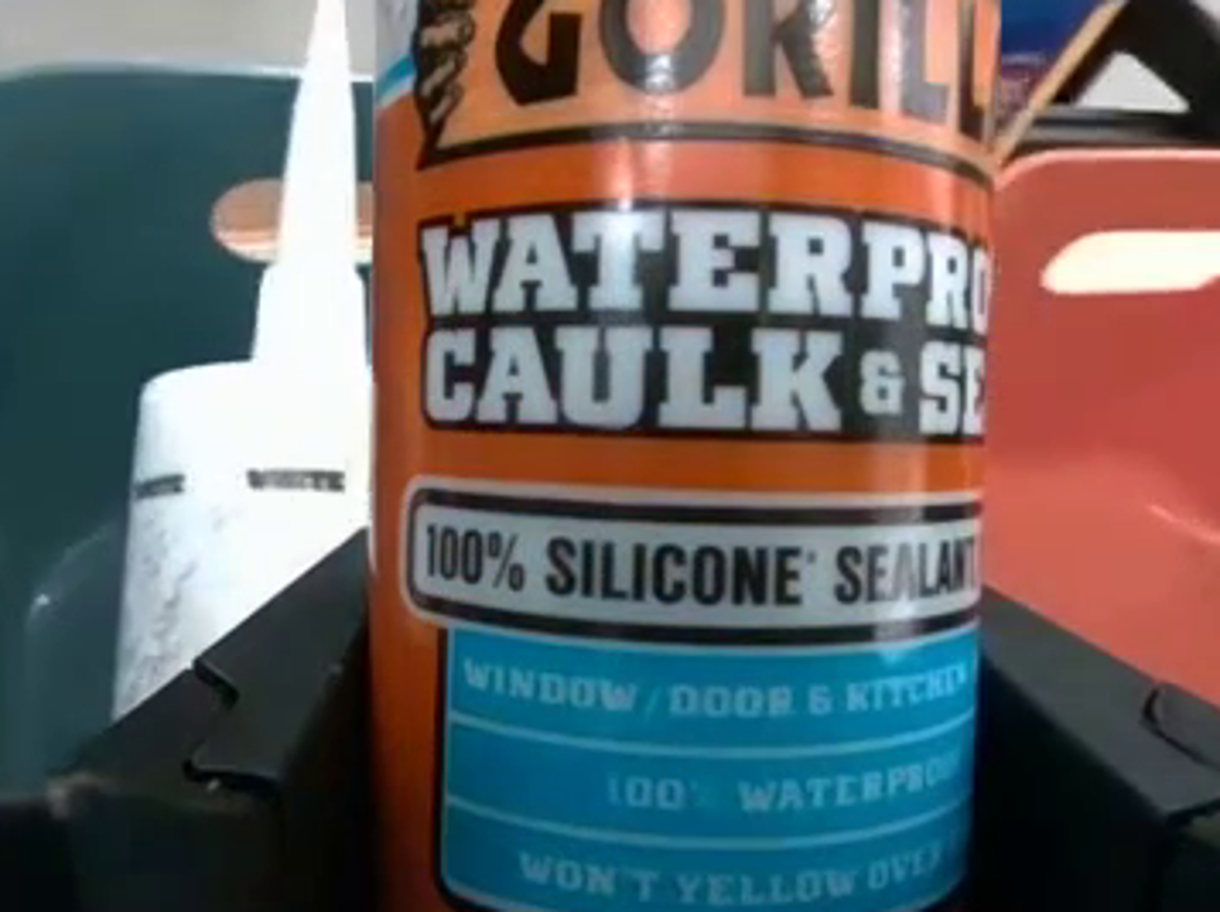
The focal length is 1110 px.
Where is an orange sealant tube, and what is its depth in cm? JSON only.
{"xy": [688, 90], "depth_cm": 6.4}
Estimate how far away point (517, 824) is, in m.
0.07
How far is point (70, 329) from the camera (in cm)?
21.1
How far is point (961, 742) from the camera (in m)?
0.07
